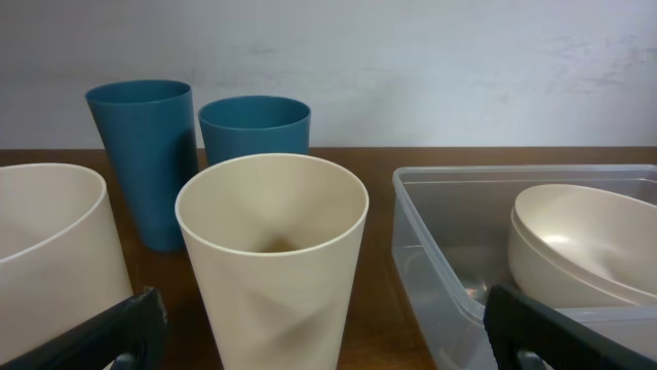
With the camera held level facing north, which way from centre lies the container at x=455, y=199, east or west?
east
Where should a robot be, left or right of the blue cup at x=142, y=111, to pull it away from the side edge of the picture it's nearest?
right
